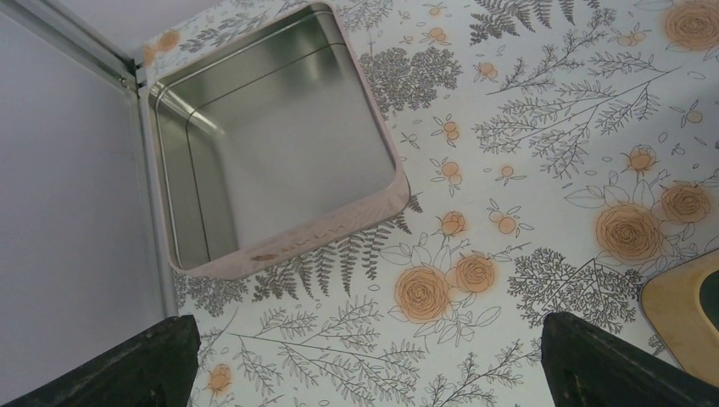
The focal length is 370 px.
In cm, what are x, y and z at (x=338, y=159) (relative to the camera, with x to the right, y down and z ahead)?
(-2.0, -3.7, 32.4)

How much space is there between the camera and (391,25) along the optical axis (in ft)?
1.136

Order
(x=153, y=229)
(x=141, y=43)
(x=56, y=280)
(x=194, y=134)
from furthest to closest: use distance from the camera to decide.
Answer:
(x=141, y=43), (x=153, y=229), (x=194, y=134), (x=56, y=280)

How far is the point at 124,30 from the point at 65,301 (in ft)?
1.022

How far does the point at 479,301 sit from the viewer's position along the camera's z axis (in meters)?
0.258

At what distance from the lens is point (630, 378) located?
2.48 inches

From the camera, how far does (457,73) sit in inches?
12.37

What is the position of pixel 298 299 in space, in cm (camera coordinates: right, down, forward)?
(-4.9, 7.7, 29.2)

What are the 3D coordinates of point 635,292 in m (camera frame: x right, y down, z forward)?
(0.179, 0.058, 0.236)

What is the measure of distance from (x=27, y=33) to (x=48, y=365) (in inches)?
11.98

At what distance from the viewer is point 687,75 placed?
267 mm

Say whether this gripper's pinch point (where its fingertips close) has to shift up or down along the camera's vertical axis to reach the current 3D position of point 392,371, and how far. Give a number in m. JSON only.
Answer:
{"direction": "down", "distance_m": 0.086}

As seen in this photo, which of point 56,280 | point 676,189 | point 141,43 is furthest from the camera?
point 141,43

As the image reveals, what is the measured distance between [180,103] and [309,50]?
13.4 centimetres

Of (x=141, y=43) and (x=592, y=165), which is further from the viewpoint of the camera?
(x=141, y=43)

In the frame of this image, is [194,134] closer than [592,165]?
No

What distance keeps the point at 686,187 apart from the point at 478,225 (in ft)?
0.454

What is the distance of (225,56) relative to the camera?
0.325 metres

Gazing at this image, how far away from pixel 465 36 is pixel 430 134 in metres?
0.098

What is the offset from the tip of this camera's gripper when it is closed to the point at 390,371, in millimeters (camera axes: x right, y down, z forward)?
(19, 86, 165)

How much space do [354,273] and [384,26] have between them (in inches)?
9.14

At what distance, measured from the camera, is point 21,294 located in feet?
0.838

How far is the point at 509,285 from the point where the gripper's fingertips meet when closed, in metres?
0.193

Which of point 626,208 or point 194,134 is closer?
point 626,208

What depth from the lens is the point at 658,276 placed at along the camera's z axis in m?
0.226

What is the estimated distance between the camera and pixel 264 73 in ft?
1.141

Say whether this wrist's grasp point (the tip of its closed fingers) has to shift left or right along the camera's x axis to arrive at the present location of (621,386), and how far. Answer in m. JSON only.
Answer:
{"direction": "right", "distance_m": 0.045}
